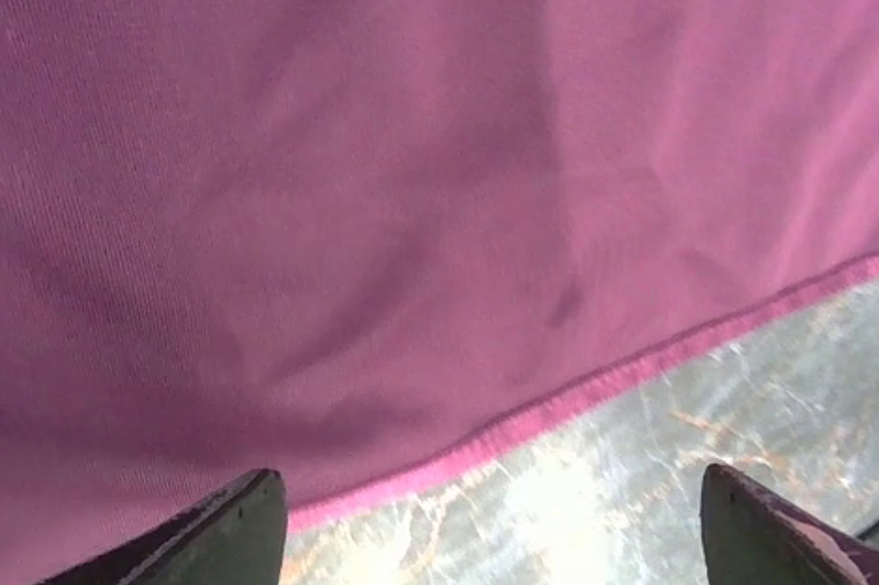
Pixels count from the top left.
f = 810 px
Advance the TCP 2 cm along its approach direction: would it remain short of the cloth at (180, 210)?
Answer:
yes
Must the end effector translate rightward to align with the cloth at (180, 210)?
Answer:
no
